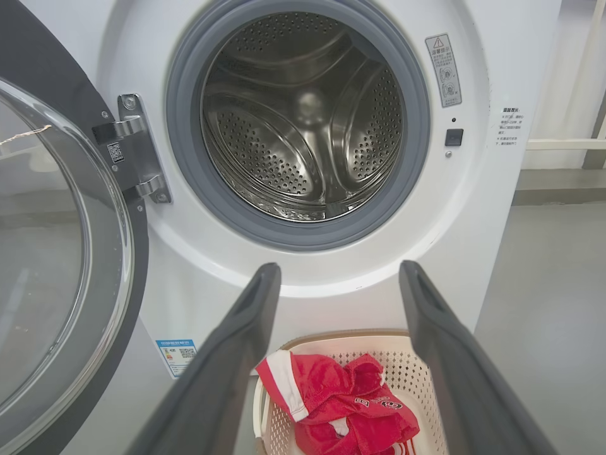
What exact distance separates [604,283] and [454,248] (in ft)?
2.450

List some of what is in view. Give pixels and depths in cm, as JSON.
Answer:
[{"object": "white washing machine", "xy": [503, 208], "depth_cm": 42.6}, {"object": "red clothes", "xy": [339, 411], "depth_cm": 45.3}, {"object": "cream basket", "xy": [412, 372], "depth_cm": 54.8}]

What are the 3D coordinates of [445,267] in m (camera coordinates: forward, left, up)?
(0.478, -0.236, -0.067)

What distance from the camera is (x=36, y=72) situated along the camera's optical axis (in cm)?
29.5

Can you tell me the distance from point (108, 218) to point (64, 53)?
0.168 m

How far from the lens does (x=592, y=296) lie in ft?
2.452

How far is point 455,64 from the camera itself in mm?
364

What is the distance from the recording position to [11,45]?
27.4 cm

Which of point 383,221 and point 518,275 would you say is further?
point 518,275

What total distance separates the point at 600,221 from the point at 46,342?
1663mm

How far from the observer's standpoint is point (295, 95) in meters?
0.742

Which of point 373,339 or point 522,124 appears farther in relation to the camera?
point 373,339

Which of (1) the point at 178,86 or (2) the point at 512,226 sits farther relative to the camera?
(2) the point at 512,226

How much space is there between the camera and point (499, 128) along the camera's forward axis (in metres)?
0.375

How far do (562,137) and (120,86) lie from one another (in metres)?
1.740

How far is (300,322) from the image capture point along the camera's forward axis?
1.795 feet

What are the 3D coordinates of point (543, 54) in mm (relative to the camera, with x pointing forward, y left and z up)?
(331, -283, 207)

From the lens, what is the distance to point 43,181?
299 millimetres
